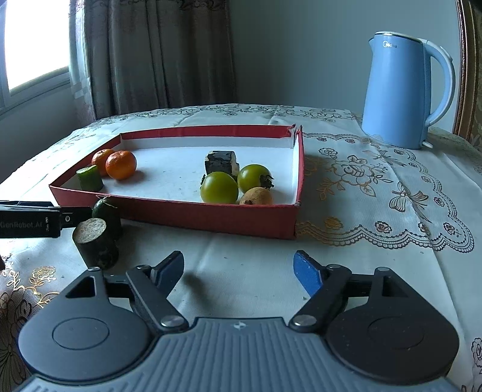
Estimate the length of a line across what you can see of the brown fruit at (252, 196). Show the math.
Real size ≈ 2.5 cm
Opposite edges: (242, 196), (271, 196)
Apparent size = 271 − 242 = 29 px
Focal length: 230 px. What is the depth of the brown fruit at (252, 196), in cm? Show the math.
Distance from the camera = focal length × real size / apparent size = 230 × 2.5 / 29 = 19.8 cm
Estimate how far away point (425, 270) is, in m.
0.132
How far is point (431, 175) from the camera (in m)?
0.251
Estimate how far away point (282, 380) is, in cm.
3.6
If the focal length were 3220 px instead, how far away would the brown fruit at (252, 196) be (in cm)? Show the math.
Distance from the camera = focal length × real size / apparent size = 3220 × 2.5 / 29 = 277.6 cm
